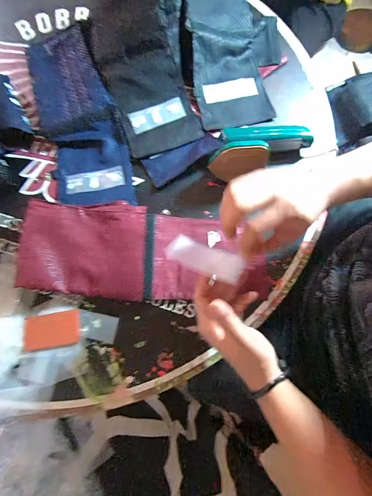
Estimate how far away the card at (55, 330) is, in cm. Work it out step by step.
Edge pixels: (23, 335), (80, 325)
Physical span: about 9.3 cm
Span in pixels = sqrt((80 - 23)^2 + (335 - 325)^2) = 58 px
Focal length: about 260 px
Depth = focal length * physical span / span in pixels = 260 * 9.3 / 58 = 41.7 cm
